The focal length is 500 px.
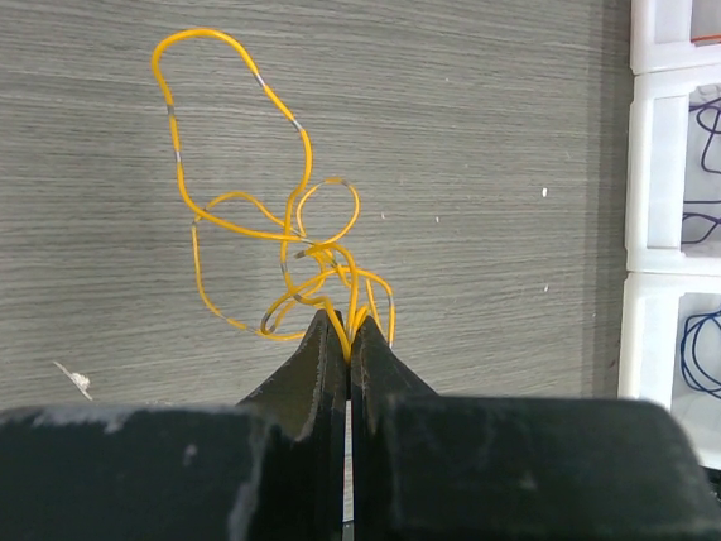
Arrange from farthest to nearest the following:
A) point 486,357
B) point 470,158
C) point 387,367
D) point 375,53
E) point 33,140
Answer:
point 486,357 → point 470,158 → point 375,53 → point 33,140 → point 387,367

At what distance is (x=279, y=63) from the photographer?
240 millimetres

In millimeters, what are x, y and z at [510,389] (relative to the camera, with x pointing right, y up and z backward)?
(97, -77, -321)

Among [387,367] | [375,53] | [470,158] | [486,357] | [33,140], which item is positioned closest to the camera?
[387,367]

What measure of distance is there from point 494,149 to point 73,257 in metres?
0.230

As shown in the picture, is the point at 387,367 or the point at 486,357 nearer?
the point at 387,367

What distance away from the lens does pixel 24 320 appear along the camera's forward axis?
21.0cm

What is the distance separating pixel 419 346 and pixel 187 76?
0.187m

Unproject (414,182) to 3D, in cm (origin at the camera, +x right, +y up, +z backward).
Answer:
(3.0, 4.9, -27.7)

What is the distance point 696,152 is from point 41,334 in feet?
1.396

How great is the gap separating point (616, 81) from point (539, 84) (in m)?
0.066

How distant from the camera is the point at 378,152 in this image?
26.6 centimetres

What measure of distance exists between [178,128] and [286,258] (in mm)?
79

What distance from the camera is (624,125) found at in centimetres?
33.4

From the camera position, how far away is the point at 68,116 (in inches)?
8.19

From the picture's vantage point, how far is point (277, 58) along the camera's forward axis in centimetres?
23.9

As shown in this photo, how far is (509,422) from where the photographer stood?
0.034 m

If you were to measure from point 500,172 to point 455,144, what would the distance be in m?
0.036

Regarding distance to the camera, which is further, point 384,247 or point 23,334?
point 384,247

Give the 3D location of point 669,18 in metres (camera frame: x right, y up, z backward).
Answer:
(0.181, 0.147, -0.286)

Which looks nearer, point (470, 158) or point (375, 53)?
point (375, 53)

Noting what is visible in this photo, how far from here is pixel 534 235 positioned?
0.314m

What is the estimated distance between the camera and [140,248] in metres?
0.225
